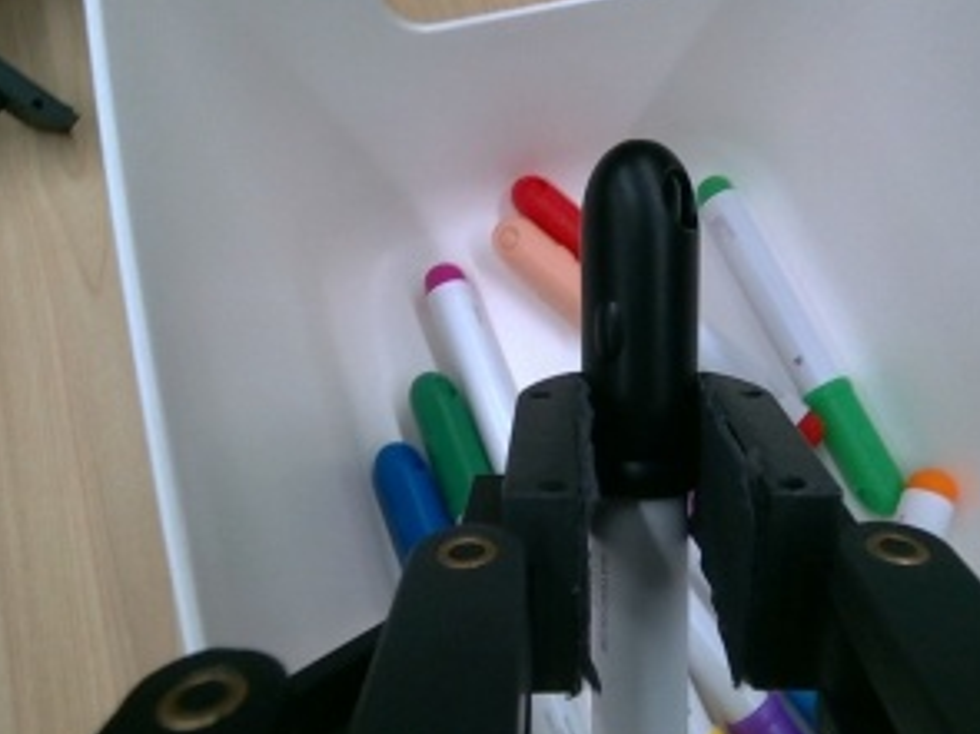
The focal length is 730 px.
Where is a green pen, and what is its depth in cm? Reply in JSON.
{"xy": [446, 423], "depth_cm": 22.1}
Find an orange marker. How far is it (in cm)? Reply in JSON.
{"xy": [536, 257], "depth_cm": 24.3}
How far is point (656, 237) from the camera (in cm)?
9.7
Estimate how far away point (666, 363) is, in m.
0.098
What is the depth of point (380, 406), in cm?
23.4
